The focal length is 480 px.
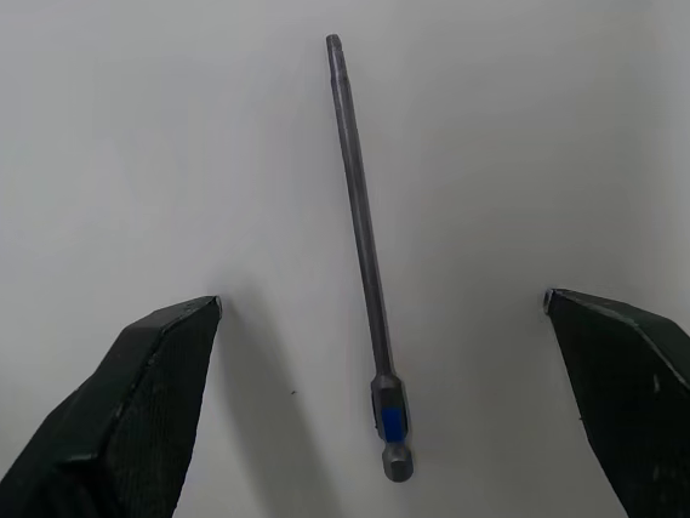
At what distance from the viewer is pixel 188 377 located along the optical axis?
0.083m

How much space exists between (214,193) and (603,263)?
0.084m

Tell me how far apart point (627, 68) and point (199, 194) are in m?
0.090

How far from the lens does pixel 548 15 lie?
0.302ft

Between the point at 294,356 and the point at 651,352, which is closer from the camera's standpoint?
the point at 651,352

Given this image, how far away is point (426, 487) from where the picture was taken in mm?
109

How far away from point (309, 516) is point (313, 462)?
15mm

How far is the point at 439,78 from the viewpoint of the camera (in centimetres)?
9.5

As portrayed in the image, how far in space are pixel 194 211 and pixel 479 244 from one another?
0.062 metres

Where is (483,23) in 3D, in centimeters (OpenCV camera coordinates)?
(2.7, -4.6, 9.3)

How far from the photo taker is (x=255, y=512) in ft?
0.376

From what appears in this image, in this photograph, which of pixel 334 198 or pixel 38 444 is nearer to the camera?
pixel 38 444

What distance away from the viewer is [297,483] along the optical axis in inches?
4.43

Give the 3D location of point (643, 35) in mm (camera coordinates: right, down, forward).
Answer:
(57, -43, 92)

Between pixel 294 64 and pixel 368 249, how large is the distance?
41mm

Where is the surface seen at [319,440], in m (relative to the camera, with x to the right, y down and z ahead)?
(-0.006, 0.042, 0.110)

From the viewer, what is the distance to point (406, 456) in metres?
0.104

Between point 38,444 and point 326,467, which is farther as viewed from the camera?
point 326,467

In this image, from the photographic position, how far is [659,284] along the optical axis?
100 mm

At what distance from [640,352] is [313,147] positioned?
6.9 centimetres

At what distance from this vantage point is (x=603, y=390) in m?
0.081
